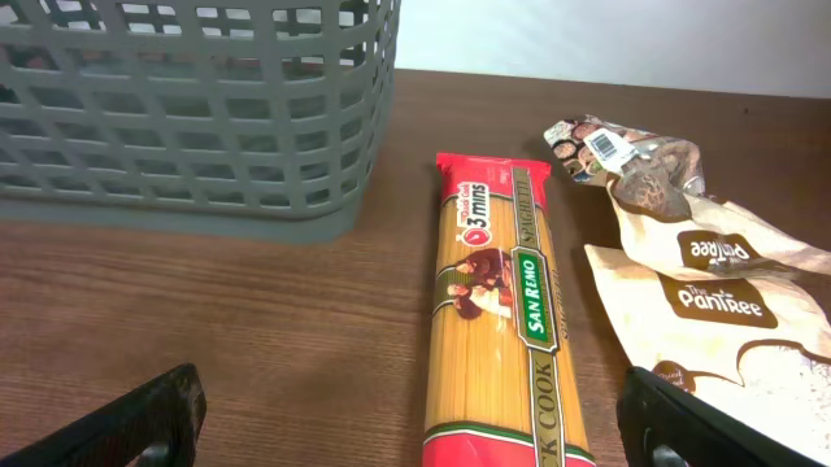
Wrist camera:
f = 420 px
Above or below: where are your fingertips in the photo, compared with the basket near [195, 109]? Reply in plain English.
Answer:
The fingertips appear below the basket near [195, 109] in the photo.
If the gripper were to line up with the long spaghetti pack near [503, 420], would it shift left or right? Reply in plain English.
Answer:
In this image, the long spaghetti pack near [503, 420] sits on the gripper's right.
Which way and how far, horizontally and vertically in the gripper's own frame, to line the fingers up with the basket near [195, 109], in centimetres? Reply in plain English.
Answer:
The alignment correction needed for the basket near [195, 109] in the end effector's frame is 12.4 cm to the left and 3.6 cm up.
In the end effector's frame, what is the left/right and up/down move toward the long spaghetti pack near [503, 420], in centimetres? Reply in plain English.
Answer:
The in-plane displacement from the gripper axis to the long spaghetti pack near [503, 420] amounts to 4.4 cm to the right and 9.5 cm down.
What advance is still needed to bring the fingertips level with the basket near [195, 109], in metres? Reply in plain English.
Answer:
Along where the gripper points, the separation between its tips and the basket near [195, 109] is 0.174 m.
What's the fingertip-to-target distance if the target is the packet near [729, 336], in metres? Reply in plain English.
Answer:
The separation between the fingertips and the packet near [729, 336] measures 0.261 m.
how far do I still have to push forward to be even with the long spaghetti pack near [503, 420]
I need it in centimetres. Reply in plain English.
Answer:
In the pointing direction, the distance still to close between the jaws and the long spaghetti pack near [503, 420] is 7.5 cm.
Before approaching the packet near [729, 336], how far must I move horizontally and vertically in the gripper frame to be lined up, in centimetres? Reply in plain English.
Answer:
Aligning the claw with the packet near [729, 336] in the tool frame takes 19.8 cm to the right and 9.7 cm down.
